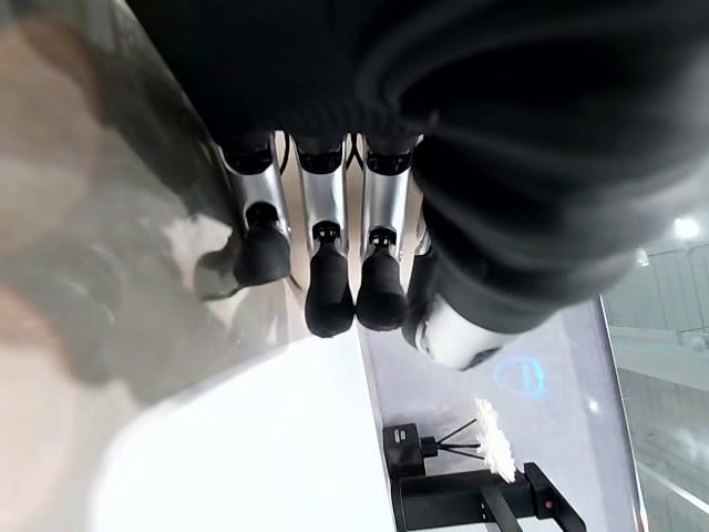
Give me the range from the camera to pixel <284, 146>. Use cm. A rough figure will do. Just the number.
12

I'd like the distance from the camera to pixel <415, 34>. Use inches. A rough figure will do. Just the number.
2

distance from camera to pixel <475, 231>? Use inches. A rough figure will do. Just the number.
3

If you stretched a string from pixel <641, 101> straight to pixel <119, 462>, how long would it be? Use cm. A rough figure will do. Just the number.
10

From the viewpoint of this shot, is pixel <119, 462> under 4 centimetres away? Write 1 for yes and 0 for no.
0

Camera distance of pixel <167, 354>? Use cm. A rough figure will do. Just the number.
8

